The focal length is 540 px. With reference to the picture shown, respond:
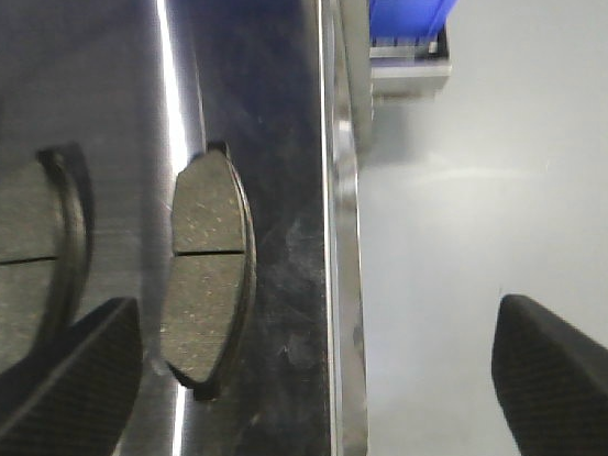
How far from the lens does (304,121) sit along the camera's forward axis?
0.841 feet

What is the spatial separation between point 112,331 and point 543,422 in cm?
8.1

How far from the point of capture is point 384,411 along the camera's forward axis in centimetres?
94.6

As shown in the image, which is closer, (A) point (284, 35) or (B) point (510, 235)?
(A) point (284, 35)

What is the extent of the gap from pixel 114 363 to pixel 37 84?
21.8 centimetres

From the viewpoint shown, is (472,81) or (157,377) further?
(472,81)

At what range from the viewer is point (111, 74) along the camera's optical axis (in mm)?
273

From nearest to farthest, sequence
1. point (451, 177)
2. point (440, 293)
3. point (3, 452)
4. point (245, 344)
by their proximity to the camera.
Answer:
point (3, 452) → point (245, 344) → point (440, 293) → point (451, 177)

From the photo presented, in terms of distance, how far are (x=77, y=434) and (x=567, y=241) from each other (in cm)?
102.3

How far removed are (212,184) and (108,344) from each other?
144 mm

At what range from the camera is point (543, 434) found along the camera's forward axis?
9.7 centimetres

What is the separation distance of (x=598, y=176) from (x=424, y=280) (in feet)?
1.294

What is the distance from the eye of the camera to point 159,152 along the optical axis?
0.260m

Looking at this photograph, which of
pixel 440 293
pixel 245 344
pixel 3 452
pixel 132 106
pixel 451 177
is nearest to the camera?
pixel 3 452

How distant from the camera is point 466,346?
36.24 inches

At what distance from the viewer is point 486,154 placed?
3.366ft

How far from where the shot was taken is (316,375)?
0.230m

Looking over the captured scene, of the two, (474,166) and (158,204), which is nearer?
(158,204)

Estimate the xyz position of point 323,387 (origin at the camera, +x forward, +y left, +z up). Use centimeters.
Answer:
(22.9, -0.8, -6.6)

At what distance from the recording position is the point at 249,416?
0.752ft

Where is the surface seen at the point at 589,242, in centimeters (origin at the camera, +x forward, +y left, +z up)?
(97.5, -51.5, -2.6)

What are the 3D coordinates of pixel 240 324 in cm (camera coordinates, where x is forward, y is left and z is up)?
(23.5, 2.7, -4.1)

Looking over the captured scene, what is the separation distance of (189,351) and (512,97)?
0.984 meters
